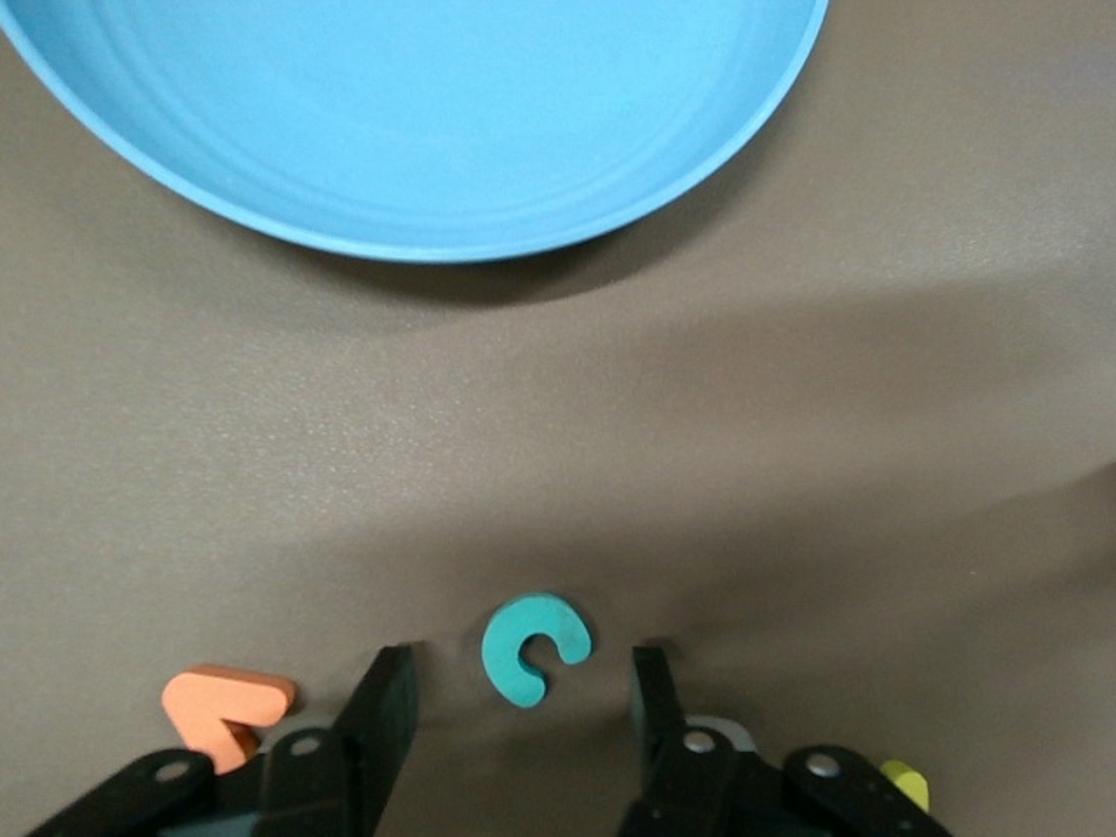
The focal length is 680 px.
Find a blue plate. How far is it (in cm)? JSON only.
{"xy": [417, 124], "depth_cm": 16.7}
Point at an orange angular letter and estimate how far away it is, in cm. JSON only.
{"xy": [227, 712], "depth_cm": 14.6}
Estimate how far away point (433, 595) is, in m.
0.159
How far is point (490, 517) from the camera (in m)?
0.163
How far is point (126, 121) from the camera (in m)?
0.143
